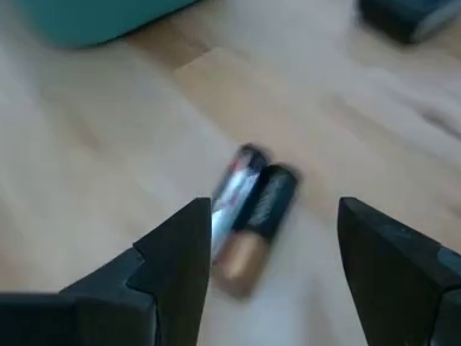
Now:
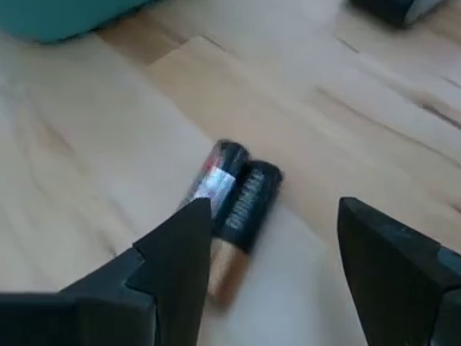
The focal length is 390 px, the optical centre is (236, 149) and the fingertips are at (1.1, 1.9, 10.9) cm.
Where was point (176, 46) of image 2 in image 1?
[200, 54]
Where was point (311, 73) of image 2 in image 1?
[326, 83]
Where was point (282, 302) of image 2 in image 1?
[298, 291]
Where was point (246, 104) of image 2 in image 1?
[266, 110]
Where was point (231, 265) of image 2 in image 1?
[253, 256]
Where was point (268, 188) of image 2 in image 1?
[289, 188]
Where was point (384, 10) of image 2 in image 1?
[394, 27]
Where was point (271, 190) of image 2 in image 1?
[291, 190]
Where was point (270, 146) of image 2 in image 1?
[289, 150]
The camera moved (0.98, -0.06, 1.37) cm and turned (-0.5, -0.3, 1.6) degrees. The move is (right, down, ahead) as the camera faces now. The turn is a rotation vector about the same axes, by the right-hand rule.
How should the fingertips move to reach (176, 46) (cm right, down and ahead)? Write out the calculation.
In image 1: (200, 54)
Lens distortion: small
With the camera's turn undone = (200, 54) rotated by (0.5, 0.3, -1.6) degrees = (199, 51)
Parallax in x = 199 - 176 = 23 px
Pixels from centre = 199 - 236 = -37 px
Depth = (focal length * move right - pixels from centre * move ahead) / parallax = (390 * 0.98 - (-37) * 1.37) / 23 = (382.2 - (-50.69)) / 23 = 432.89 / 23 = 18.8 cm
Right of the camera = (x - centre x) * depth / focal length = (176 - 236) * 18.8 / 390 = -2.9 cm
Down from the camera = (y - centre y) * depth / focal length = (46 - 149) * 18.8 / 390 = -5.0 cm
Offset = (right, down, depth) - fingertips = (-2.9, -5.0, 18.8) - (1.1, 1.9, 10.9) = (-4.0, -6.9, 7.9) cm
Between the fingers? no
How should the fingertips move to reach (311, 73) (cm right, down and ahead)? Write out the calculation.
In image 1: (326, 83)
Lens distortion: small
With the camera's turn undone = (326, 83) rotated by (0.5, 0.3, -1.6) degrees = (326, 77)
Parallax in x = 326 - 311 = 15 px
Pixels from centre = 326 - 236 = 90 px
Depth = (focal length * move right - pixels from centre * move ahead) / parallax = (390 * 0.98 - 90 * 1.37) / 15 = (382.2 - 123.3) / 15 = 258.9 / 15 = 17.3 cm
Right of the camera = (x - centre x) * depth / focal length = (311 - 236) * 17.3 / 390 = 3.3 cm
Down from the camera = (y - centre y) * depth / focal length = (73 - 149) * 17.3 / 390 = -3.4 cm
Offset = (right, down, depth) - fingertips = (3.3, -3.4, 17.3) - (1.1, 1.9, 10.9) = (2.2, -5.3, 6.4) cm
Between the fingers? no
